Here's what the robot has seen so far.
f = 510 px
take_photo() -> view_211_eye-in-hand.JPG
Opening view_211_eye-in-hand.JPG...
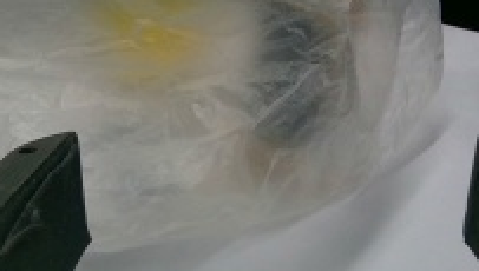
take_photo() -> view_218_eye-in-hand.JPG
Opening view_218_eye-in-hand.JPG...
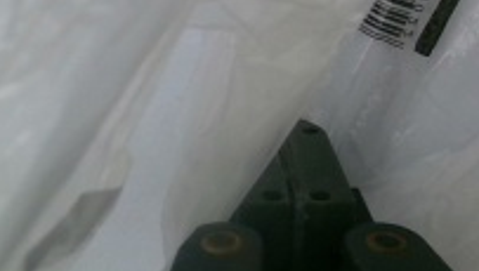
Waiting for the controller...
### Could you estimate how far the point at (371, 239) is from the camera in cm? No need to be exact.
7

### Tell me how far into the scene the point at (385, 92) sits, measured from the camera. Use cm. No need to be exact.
10

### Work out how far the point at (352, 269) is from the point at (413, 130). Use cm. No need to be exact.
4

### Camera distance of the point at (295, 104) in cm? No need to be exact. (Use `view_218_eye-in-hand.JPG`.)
11

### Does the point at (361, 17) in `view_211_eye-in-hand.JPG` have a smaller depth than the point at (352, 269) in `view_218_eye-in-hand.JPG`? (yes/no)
no

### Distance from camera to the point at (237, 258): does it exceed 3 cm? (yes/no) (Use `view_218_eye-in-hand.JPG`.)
yes

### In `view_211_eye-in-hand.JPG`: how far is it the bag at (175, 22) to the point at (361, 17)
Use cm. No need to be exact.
9

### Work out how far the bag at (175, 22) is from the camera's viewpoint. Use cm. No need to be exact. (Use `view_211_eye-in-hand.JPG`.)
20

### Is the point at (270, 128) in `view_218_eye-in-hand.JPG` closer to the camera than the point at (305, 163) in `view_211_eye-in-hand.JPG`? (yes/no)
yes

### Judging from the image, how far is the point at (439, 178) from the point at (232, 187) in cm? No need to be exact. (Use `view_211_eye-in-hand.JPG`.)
15

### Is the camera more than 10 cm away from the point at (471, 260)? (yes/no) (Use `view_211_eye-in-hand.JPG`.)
yes

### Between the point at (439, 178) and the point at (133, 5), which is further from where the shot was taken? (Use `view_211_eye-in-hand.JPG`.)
point at (439, 178)

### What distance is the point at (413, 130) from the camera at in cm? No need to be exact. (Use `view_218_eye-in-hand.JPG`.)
10

